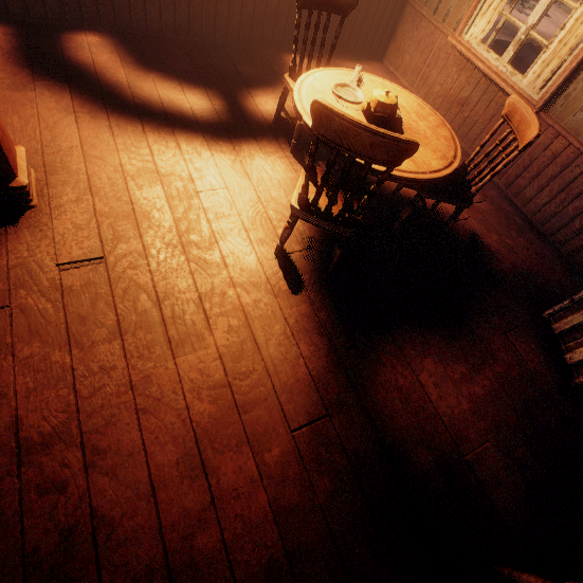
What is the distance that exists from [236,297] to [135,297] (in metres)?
0.62

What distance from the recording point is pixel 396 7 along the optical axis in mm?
4621

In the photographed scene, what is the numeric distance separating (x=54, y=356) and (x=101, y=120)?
6.97ft

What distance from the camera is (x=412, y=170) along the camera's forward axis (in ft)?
7.41

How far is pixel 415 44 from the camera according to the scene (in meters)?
4.66

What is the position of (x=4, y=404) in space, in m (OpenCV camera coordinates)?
(-1.38, 0.54, 1.73)

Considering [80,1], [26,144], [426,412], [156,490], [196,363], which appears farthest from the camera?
[80,1]

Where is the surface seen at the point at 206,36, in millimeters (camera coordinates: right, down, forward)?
(-1027, -3124, 4088)

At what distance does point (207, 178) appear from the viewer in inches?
114

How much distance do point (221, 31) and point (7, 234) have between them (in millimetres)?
3538

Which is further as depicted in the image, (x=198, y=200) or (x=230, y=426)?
(x=198, y=200)

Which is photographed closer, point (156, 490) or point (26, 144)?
point (156, 490)

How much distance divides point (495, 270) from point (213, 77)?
3.64 m

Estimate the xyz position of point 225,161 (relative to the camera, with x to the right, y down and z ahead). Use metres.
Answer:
(-0.59, -1.18, 3.06)

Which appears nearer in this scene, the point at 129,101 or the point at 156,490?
the point at 156,490

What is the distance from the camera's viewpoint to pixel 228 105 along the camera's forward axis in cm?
353

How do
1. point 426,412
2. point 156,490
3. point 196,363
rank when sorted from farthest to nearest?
point 426,412 → point 196,363 → point 156,490

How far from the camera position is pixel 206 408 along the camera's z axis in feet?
6.34

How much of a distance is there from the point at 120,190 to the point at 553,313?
3.72 metres

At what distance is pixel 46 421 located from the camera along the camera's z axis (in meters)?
1.73

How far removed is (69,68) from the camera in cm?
320

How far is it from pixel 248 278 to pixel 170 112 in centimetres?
198

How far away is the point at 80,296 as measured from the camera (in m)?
2.10
